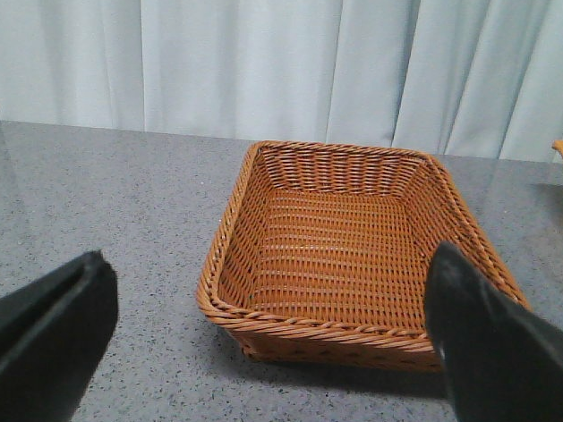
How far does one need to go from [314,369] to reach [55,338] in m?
0.293

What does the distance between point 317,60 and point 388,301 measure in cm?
44.0

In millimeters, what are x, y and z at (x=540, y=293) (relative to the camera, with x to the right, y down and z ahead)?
(258, 82, 444)

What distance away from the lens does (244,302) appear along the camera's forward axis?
376 millimetres

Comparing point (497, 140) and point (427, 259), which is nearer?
point (427, 259)

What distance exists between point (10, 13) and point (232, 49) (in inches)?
13.42

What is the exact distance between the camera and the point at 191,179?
2.016 feet

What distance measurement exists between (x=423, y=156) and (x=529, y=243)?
160 mm

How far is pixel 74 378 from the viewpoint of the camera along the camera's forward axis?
0.085m

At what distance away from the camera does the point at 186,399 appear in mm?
316

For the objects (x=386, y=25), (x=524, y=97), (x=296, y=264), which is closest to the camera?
(x=296, y=264)

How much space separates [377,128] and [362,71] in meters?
0.103

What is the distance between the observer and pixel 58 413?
3.17 inches

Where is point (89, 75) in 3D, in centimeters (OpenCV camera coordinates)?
(-31.3, -22.1, 71.4)

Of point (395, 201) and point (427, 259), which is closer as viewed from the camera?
point (427, 259)

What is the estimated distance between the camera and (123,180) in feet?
1.966

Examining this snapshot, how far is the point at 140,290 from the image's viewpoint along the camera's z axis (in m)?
0.411

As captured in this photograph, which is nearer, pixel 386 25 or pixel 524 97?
pixel 386 25

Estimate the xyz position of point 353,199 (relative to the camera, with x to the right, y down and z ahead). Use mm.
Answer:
(93, -15, 570)

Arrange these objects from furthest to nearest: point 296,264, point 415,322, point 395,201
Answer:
point 395,201, point 296,264, point 415,322

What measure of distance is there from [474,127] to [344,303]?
0.502 m

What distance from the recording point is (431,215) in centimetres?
48.5

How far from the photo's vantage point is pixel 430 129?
2.443 ft
